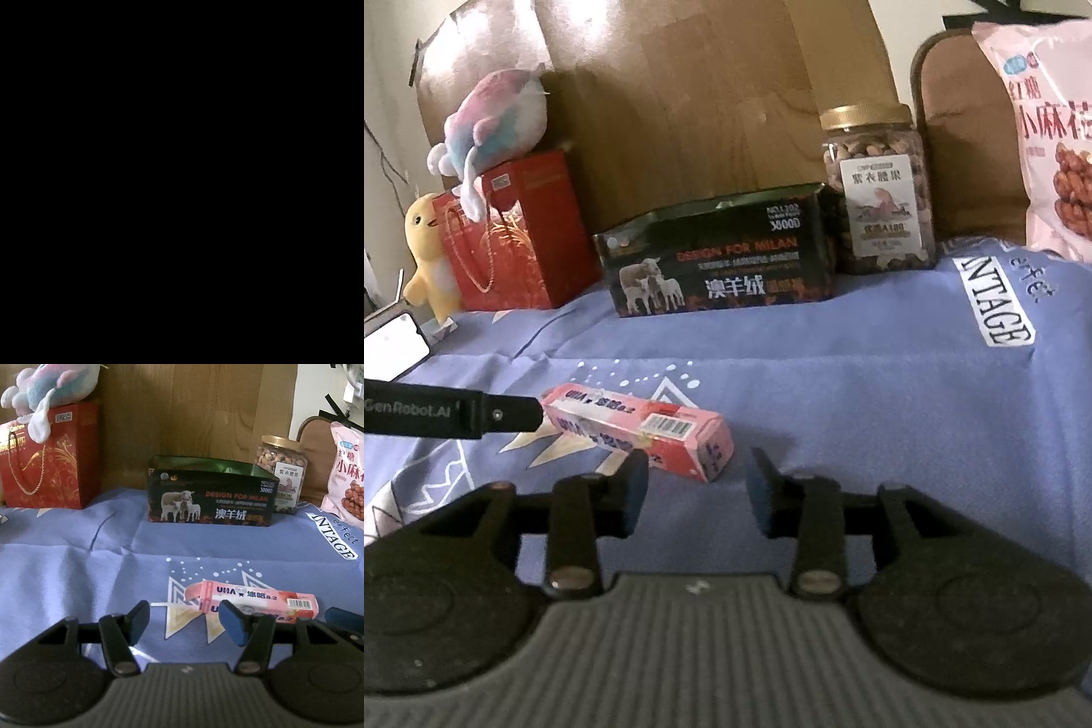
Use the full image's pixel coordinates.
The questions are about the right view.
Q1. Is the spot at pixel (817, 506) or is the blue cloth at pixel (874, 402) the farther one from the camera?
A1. blue cloth at pixel (874, 402)

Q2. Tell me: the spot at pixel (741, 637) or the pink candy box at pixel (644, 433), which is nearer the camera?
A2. spot at pixel (741, 637)

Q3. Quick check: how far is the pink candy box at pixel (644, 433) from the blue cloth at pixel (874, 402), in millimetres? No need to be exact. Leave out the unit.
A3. 106

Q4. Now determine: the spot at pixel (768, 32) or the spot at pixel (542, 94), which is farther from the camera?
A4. spot at pixel (542, 94)

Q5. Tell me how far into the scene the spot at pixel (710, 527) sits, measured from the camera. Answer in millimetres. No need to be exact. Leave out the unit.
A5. 151

